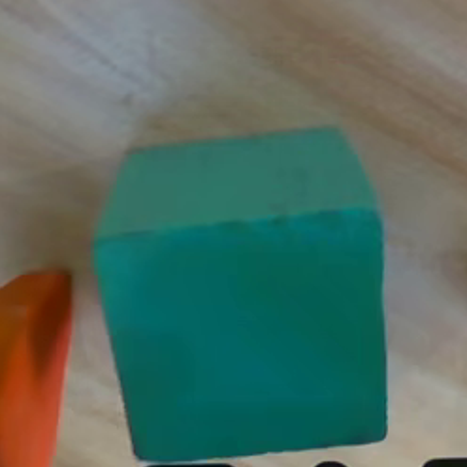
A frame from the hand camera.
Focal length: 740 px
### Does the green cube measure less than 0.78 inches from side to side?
no

